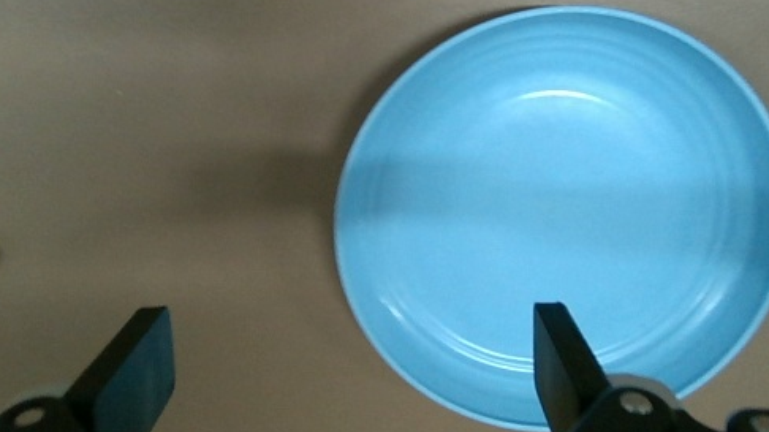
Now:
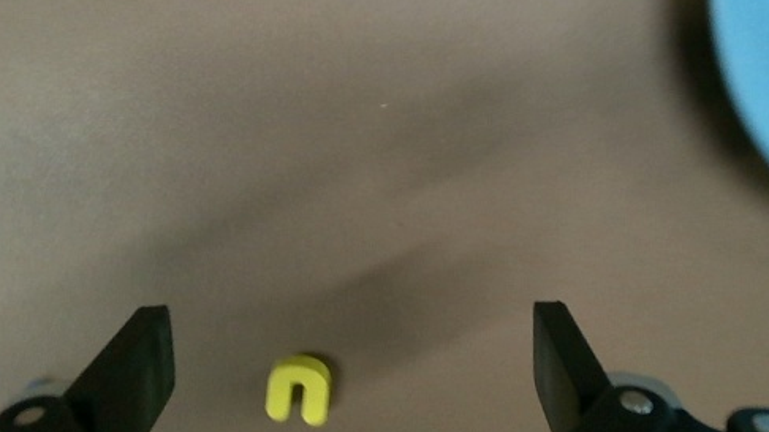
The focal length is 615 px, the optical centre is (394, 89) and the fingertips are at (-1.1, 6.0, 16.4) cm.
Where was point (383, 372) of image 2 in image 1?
[28, 275]
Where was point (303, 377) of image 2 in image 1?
out of view
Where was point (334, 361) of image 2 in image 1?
out of view
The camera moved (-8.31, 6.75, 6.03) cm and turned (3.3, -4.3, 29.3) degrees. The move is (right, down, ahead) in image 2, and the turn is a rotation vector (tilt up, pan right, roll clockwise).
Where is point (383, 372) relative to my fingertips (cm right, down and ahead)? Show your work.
Same point in image 1: (28, 275)
Lens distortion: small
With the camera's turn undone = (28, 275) rotated by (-3.3, 4.3, -29.3) degrees = (221, 450)
Disparity in x = 221 - 383 = -162 px
Pixels from centre = 221 - 394 = -173 px
Depth = (focal length × move right - pixels from centre × move ahead) / disparity = (615 × (-8.31) - (-173) × 6.03) / (-162) = (-5110.65 - (-1043.19)) / (-162) = -4067.46 / (-162) = 25.1 cm
Right of the camera ≈ -0.4 cm
Down from the camera ≈ 11.7 cm
From the fingertips = (right, down, depth) - fingertips = (-0.4, 11.7, 25.1) - (-1.1, 6.0, 16.4) = (0.7, 5.7, 8.7) cm
Is that point where the fingertips would close? no
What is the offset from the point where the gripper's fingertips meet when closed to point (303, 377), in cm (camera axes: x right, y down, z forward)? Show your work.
Same point in image 1: out of view, so can't triangulate
Depth ≈ 23.7 cm
Right of the camera = (x - centre x) × depth / focal length = (303 - 394) × 23.7 / 615 = -3.5 cm
Down from the camera = (y - centre y) × depth / focal length = (377 - 89) × 23.7 / 615 = 11.1 cm
From the fingertips = (right, down, depth) - fingertips = (-3.5, 11.1, 23.7) - (-1.1, 6.0, 16.4) = (-2.4, 5.1, 7.3) cm
Is that point where the fingertips would close? no
